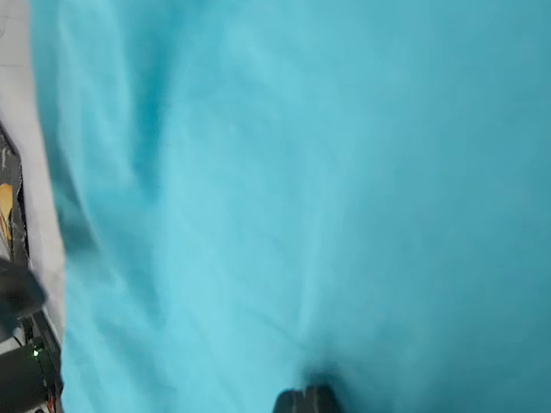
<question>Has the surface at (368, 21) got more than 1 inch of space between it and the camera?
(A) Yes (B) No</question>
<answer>(A)</answer>
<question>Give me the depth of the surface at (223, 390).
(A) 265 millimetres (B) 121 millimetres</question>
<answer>(B)</answer>
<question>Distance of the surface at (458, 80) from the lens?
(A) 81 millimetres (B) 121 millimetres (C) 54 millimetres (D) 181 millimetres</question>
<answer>(C)</answer>
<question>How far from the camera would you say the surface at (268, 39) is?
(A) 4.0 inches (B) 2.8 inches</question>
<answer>(B)</answer>
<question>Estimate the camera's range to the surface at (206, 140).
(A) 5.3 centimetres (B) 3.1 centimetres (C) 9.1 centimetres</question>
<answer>(C)</answer>
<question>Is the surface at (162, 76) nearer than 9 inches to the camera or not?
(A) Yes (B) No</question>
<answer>(A)</answer>
